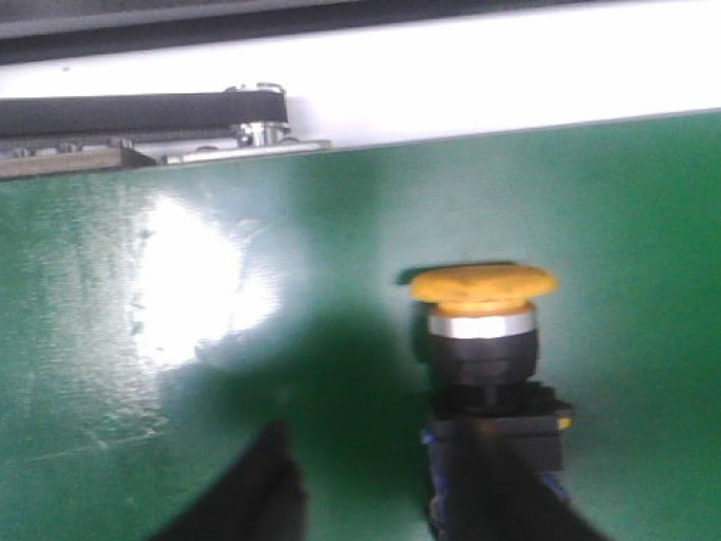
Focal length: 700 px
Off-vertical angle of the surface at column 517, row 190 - 90°
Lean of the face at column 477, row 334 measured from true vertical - 83°
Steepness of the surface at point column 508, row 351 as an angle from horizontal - 16°
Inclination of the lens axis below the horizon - 88°
